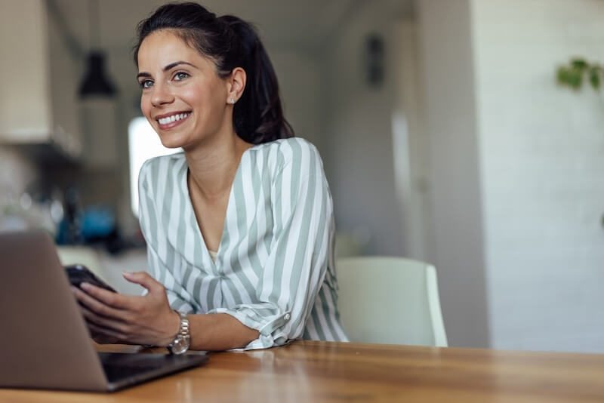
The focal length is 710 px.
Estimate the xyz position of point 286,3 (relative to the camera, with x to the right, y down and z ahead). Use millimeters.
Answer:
(-138, -1771, 6305)

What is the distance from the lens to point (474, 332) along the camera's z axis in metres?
3.02

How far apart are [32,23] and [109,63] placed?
13.5 feet

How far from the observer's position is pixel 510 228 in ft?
9.57

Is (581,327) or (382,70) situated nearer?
(581,327)

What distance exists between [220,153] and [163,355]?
2.08ft

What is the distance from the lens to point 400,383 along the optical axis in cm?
82

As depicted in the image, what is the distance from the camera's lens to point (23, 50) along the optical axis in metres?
4.12

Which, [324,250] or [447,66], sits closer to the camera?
[324,250]

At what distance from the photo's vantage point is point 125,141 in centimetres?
820

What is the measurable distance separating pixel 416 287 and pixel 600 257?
67.3 inches

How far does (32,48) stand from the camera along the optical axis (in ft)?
13.6

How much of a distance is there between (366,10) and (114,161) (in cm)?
357

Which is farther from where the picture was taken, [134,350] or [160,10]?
[160,10]

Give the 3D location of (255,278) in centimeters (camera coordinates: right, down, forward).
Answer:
(-9, 16, 142)

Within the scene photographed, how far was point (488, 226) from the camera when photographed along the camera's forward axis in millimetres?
2902

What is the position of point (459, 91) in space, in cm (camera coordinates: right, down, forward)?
(69, -48, 307)

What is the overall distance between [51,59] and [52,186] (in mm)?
2701

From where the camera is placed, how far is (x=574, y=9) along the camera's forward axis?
301cm

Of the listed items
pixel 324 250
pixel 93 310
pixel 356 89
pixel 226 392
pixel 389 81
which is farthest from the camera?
pixel 356 89

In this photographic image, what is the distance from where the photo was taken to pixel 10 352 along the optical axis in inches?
34.9

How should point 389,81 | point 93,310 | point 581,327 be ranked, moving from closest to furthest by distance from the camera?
1. point 93,310
2. point 581,327
3. point 389,81

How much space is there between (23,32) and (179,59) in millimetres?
3060
